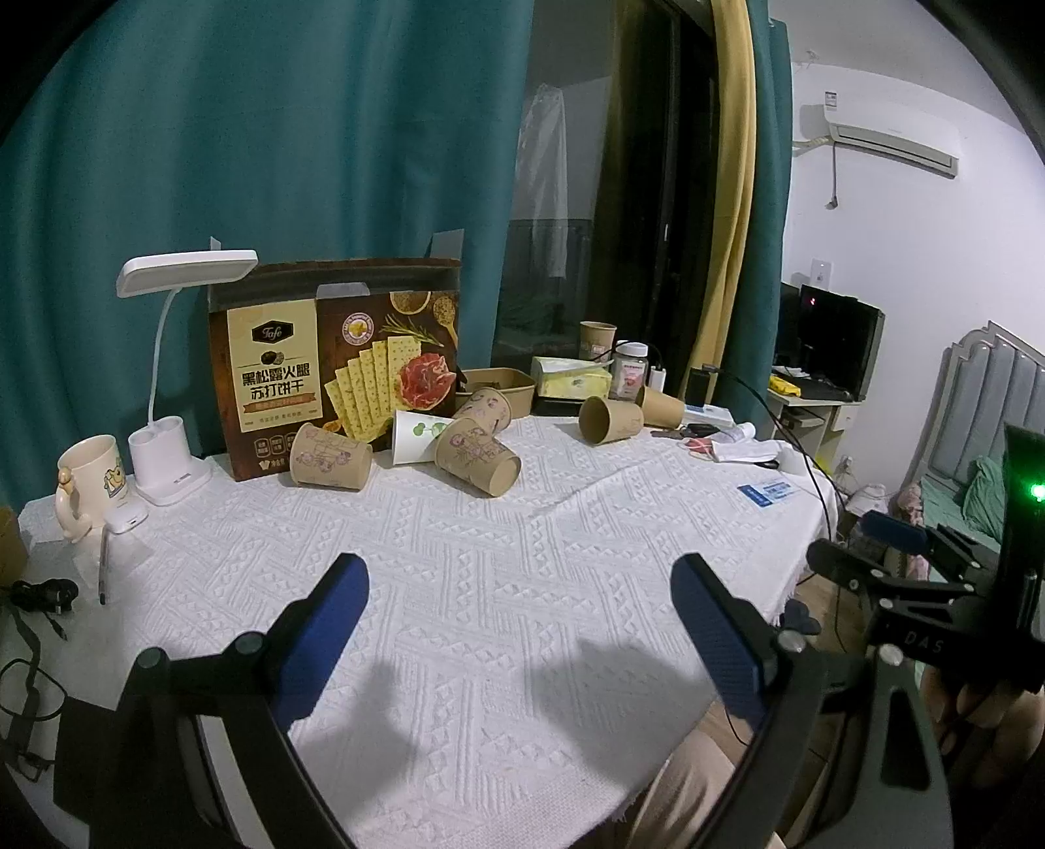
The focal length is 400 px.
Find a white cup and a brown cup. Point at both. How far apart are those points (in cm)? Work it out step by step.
White cup: pixel (415, 432), depth ≈ 47.7 cm
Brown cup: pixel (324, 458), depth ≈ 40.7 cm
Gap across the image ≈ 9.4 cm
Depth gap = 47.7 − 40.7 = 7.0 cm
Total distance = √(gap across the image² + depth gap²) = √(9.4² + 7.0²) = 11.7 cm
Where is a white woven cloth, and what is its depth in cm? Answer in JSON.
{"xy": [516, 679], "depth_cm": 24.7}
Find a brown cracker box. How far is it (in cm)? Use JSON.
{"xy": [302, 322], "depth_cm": 40.0}
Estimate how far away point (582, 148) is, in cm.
120.0
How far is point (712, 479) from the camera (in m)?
0.528
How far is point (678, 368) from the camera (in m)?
1.168
